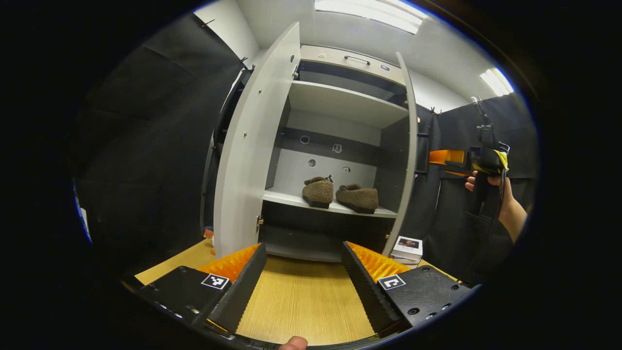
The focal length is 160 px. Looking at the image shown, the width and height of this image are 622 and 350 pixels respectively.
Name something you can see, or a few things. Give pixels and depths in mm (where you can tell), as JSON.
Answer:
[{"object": "wooden table", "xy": [301, 301]}, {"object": "white shoe cabinet", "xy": [340, 102], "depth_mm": 572}]

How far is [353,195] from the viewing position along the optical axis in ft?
1.578

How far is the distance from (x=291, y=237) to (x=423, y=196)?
3.465 ft

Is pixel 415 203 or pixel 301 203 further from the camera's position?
pixel 415 203

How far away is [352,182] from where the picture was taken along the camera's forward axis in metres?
0.760

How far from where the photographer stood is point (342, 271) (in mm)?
542

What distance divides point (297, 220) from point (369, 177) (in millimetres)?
443

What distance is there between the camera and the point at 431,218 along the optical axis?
99.5 cm

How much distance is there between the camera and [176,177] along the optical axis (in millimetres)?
616

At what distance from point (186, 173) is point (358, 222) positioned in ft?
3.340

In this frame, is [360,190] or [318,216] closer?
[360,190]

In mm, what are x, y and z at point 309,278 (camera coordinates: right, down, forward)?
(-1, 443, 475)

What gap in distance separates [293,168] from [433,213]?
48.59 inches

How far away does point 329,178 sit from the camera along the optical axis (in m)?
0.751

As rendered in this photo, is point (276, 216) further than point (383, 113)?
Yes

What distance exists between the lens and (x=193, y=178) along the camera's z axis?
0.762 metres

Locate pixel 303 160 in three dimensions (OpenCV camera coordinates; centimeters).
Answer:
(-3.0, -8.8, 74.9)

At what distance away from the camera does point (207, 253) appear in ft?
1.584
